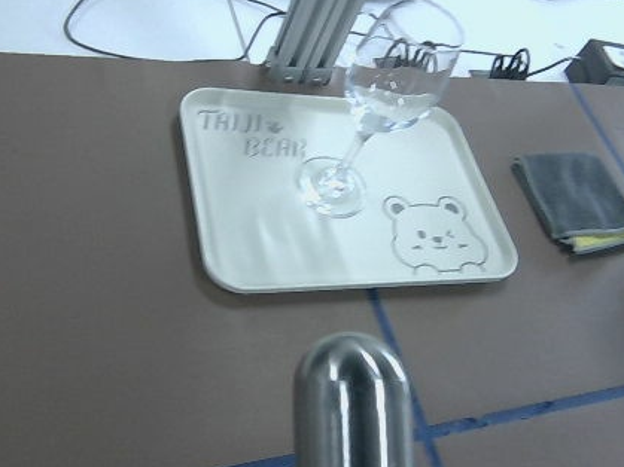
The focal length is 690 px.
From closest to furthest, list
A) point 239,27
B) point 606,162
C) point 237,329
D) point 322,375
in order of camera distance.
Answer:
point 322,375 < point 237,329 < point 606,162 < point 239,27

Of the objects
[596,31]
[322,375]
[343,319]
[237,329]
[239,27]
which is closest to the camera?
[322,375]

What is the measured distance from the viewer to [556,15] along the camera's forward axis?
122.7cm

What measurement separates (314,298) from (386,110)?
16.5 centimetres

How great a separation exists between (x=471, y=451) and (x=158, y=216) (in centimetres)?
31.3

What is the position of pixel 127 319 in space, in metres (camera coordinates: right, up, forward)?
(-0.136, -0.063, 0.511)

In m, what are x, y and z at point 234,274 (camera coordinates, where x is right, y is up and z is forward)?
(-0.063, -0.033, 0.564)

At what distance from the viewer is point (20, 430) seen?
1.449ft

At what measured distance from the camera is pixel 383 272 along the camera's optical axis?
2.029 feet

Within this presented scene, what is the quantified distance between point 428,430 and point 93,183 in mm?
334

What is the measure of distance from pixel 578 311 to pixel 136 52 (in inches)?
22.47

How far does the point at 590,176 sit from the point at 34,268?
23.59 inches

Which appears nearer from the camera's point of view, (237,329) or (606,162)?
(237,329)

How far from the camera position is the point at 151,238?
55.8 centimetres

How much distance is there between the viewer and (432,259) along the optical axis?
0.649 meters

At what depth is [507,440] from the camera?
564 mm

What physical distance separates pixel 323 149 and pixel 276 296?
7.20 inches

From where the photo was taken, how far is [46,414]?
17.85 inches

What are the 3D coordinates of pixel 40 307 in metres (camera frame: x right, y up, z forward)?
(-0.193, -0.052, 0.494)

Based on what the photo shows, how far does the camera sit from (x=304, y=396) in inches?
4.73

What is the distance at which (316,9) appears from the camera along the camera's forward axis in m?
0.654

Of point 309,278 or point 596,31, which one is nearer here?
point 309,278

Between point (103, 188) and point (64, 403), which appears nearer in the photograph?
point (64, 403)
